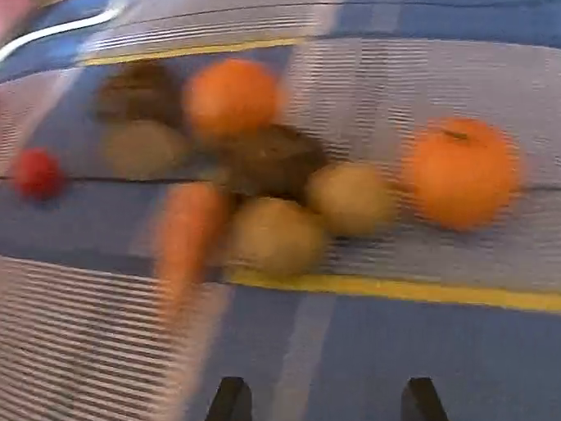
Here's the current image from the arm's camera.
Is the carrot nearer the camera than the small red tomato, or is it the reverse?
The carrot
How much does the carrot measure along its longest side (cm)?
~5.2 centimeters
